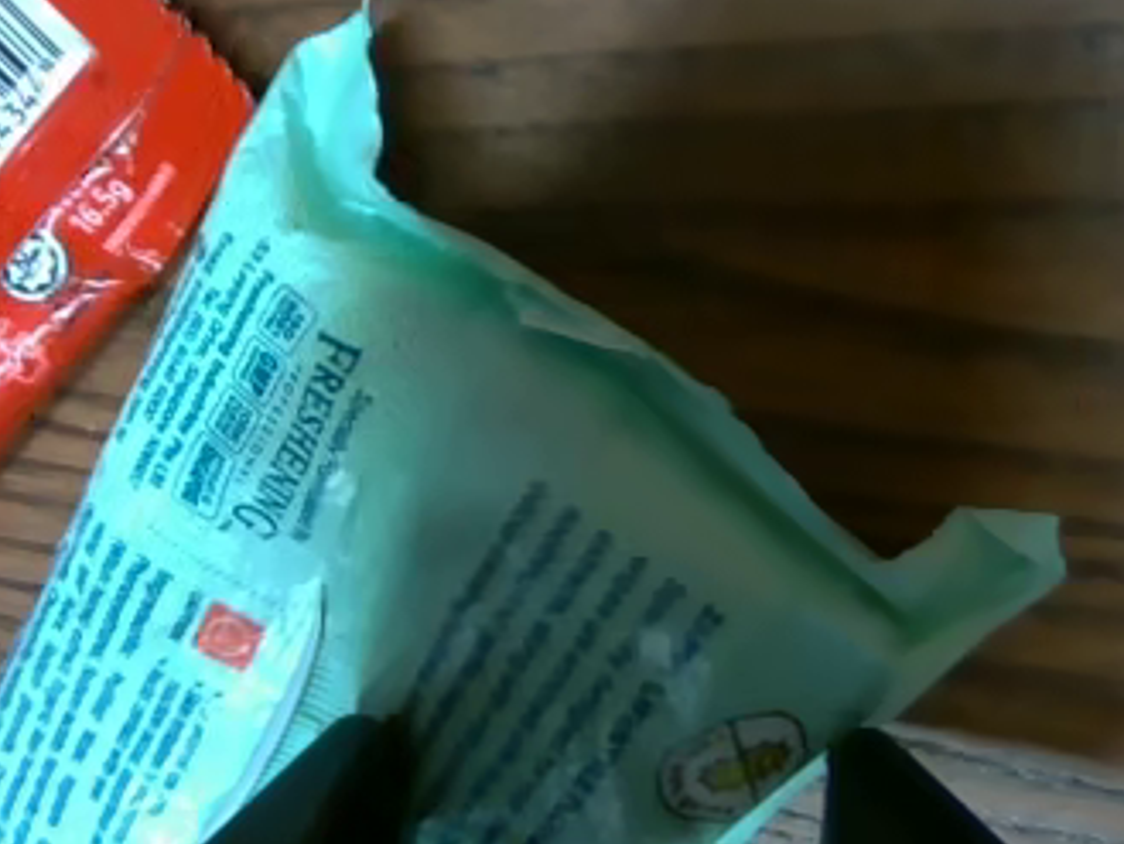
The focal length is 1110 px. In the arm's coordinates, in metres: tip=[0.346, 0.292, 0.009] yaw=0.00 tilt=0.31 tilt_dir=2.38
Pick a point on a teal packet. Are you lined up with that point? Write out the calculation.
Teal packet: pixel (435, 517)
Spot straight below the gripper: (623, 781)
Offset right in the picture ≈ -0.015 m
Offset up in the picture ≈ 0.023 m
Picture right, in the arm's axes = (cos(yaw), sin(yaw)) = (cos(0.00), sin(0.00)) = (1.000, 0.000)
Picture up, in the arm's axes = (-sin(yaw), cos(yaw)) = (0.000, 1.000)
Move = offset right × picture right + offset up × picture up = -0.015 × (1.000, 0.000) + 0.023 × (0.000, 1.000) = (-0.015, 0.023) m
Goal = tip + move = (0.346, 0.292) + (-0.015, 0.023) = (0.331, 0.315) m
Length of the move = √((-0.015)² + 0.023²) = 0.027 m
Lined up (within 0.02 m)? 0.027 ≥ 0.02, so no
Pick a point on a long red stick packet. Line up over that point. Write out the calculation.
Long red stick packet: pixel (70, 87)
Spot straight below the gripper: (623, 781)
Offset right in the picture ≈ -0.059 m
Offset up in the picture ≈ 0.059 m
Picture right, in the arm's axes = (cos(yaw), sin(yaw)) = (cos(0.00), sin(0.00)) = (1.000, 0.000)
Picture up, in the arm's axes = (-sin(yaw), cos(yaw)) = (0.000, 1.000)
Move = offset right × picture right + offset up × picture up = -0.059 × (1.000, 0.000) + 0.059 × (0.000, 1.000) = (-0.059, 0.059) m
Goal = tip + move = (0.346, 0.292) + (-0.059, 0.059) = (0.287, 0.351) m
Length of the move = √((-0.059)² + 0.059²) = 0.083 m
Already lined up (within 0.02 m)? 0.083 ≥ 0.02, so no
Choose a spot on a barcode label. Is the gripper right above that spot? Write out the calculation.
Barcode label: pixel (8, 52)
Spot straight below the gripper: (623, 781)
Offset right in the picture ≈ -0.065 m
Offset up in the picture ≈ 0.062 m
Picture right, in the arm's axes = (cos(yaw), sin(yaw)) = (cos(0.00), sin(0.00)) = (1.000, 0.000)
Picture up, in the arm's axes = (-sin(yaw), cos(yaw)) = (0.000, 1.000)
Move = offset right × picture right + offset up × picture up = -0.065 × (1.000, 0.000) + 0.062 × (0.000, 1.000) = (-0.065, 0.062) m
Goal = tip + move = (0.346, 0.292) + (-0.065, 0.062) = (0.281, 0.354) m
Length of the move = √((-0.065)² + 0.062²) = 0.090 m
Lined up (within 0.02 m)? 0.090 ≥ 0.02, so no
